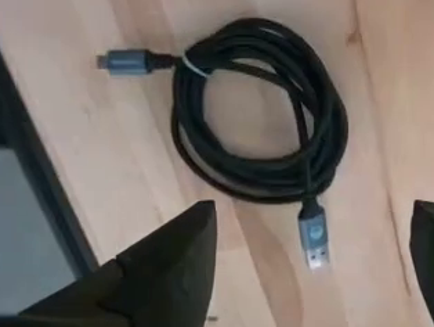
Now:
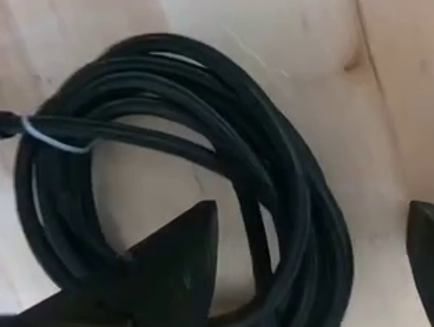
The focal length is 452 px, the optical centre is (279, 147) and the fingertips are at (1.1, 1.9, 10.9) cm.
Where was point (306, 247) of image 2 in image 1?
[327, 126]
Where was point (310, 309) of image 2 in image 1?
[327, 161]
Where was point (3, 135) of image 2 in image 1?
[163, 66]
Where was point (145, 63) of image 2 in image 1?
[255, 33]
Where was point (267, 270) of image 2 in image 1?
[306, 138]
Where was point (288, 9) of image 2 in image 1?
[320, 9]
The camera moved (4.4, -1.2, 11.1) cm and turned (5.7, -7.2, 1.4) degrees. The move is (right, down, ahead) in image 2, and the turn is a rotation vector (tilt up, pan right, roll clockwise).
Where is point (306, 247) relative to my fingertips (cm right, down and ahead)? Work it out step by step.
In image 1: (327, 126)
Lens distortion: small
Corrected for the turn = (327, 126) rotated by (-5.7, 7.2, -1.4) degrees = (386, 169)
Shift in x = 386 - 306 = 80 px
Pixels from centre = 386 - 279 = 107 px
Depth = (focal length * move right - pixels from centre * move ahead) / shift = (452 * 4.4 - 107 * 11.1) / 80 = (1988.8 - 1187.7) / 80 = 801.1 / 80 = 10.0 cm
Right of the camera = (x - centre x) * depth / focal length = (306 - 279) * 10.0 / 452 = 0.6 cm
Down from the camera = (y - centre y) * depth / focal length = (247 - 147) * 10.0 / 452 = 2.2 cm
Offset = (right, down, depth) - fingertips = (0.6, 2.2, 10.0) - (1.1, 1.9, 10.9) = (-0.5, 0.3, -0.9) cm
Would the fingertips close on that exact spot? yes
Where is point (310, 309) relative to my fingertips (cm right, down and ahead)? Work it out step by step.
In image 1: (327, 161)
Lens distortion: small
Corrected for the turn = (327, 161) rotated by (-5.7, 7.2, -1.4) degrees = (387, 205)
Shift in y = 205 - 309 = -104 px
Pixels from centre = 205 - 147 = 58 px
Depth = (focal length * move down - pixels from centre * move ahead) / shift = (452 * (-1.2) - 58 * 11.1) / (-104) = (-542.4 - 643.8) / (-104) = -1186.2 / (-104) = 11.4 cm
Right of the camera = (x - centre x) * depth / focal length = (310 - 279) * 11.4 / 452 = 0.8 cm
Down from the camera = (y - centre y) * depth / focal length = (309 - 147) * 11.4 / 452 = 4.1 cm
Offset = (right, down, depth) - fingertips = (0.8, 4.1, 11.4) - (1.1, 1.9, 10.9) = (-0.3, 2.2, 0.5) cm
Would the fingertips close on that exact spot? no
